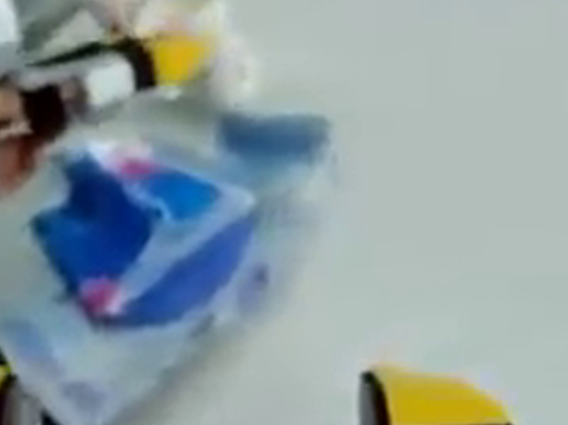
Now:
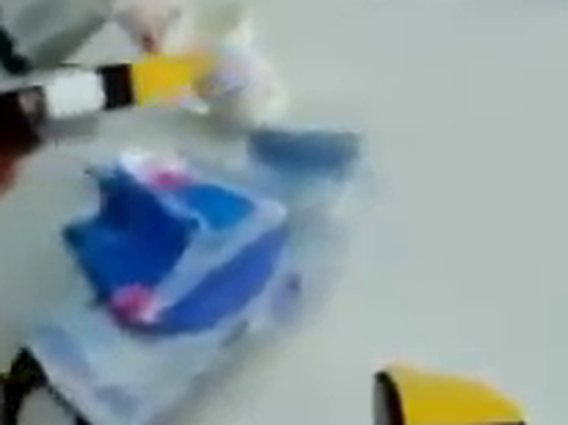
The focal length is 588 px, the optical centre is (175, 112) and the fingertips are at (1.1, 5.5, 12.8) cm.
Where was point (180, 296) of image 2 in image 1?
[145, 288]
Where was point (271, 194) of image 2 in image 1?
[239, 181]
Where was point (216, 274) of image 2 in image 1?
[181, 265]
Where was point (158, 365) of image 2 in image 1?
[125, 359]
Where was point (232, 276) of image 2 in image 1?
[198, 266]
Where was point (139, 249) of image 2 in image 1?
[105, 240]
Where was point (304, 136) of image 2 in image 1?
[273, 121]
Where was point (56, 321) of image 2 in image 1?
[23, 315]
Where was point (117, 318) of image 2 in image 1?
[84, 312]
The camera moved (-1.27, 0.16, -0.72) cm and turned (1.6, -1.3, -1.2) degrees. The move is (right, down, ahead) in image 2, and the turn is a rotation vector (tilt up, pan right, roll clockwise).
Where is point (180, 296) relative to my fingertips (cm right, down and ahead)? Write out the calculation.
Match in image 1: (145, 288)
Lens distortion: small
With the camera's turn undone = (145, 288) rotated by (-1.6, 1.3, 1.2) degrees = (154, 305)
Disparity in x = 154 − 180 = -26 px
Pixels from centre = 154 − 175 = -21 px
Depth = (focal length × move right − pixels from centre × move ahead) / disparity = (588 × (-1.27) − (-21) × (-0.72)) / (-26) = (-746.76 − 15.12) / (-26) = -761.88 / (-26) = 29.3 cm
Right of the camera ≈ 0.2 cm
Down from the camera ≈ 9.5 cm
From the fingertips = (right, down, depth) − fingertips = (0.2, 9.5, 29.3) − (1.1, 5.5, 12.8) = (-0.9, 4.0, 16.5) cm
Would the fingertips close on that exact spot? no
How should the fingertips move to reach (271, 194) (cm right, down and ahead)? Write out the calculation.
Match in image 1: (239, 181)
Lens distortion: small
With the camera's turn undone = (239, 181) rotated by (-1.6, 1.3, 1.2) degrees = (251, 199)
Disparity in x = 251 − 271 = -20 px
Pixels from centre = 251 − 175 = 76 px
Depth = (focal length × move right − pixels from centre × move ahead) / disparity = (588 × (-1.27) − 76 × (-0.72)) / (-20) = (-746.76 − (-54.72)) / (-20) = -692.04 / (-20) = 34.6 cm
Right of the camera = (x − centre x) × depth / focal length = (271 − 175) × 34.6 / 588 = 5.6 cm
Down from the camera = (y − centre y) × depth / focal length = (194 − 112) × 34.6 / 588 = 4.8 cm
From the fingertips = (right, down, depth) − fingertips = (5.6, 4.8, 34.6) − (1.1, 5.5, 12.8) = (4.5, -0.7, 21.8) cm
Would the fingertips close on that exact spot? no
